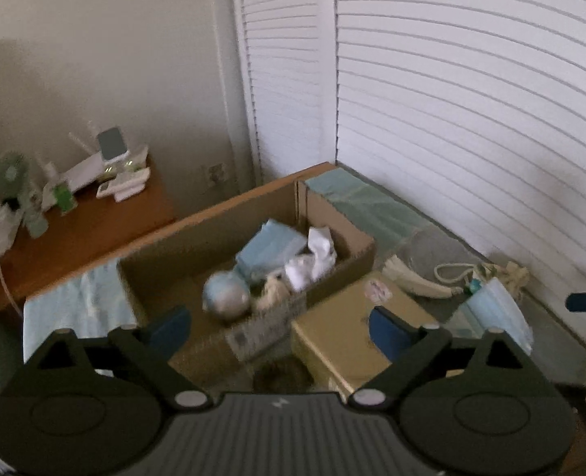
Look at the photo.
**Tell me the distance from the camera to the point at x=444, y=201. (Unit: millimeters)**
379mm

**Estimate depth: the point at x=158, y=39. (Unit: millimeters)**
633mm

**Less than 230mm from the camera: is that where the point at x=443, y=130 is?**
no

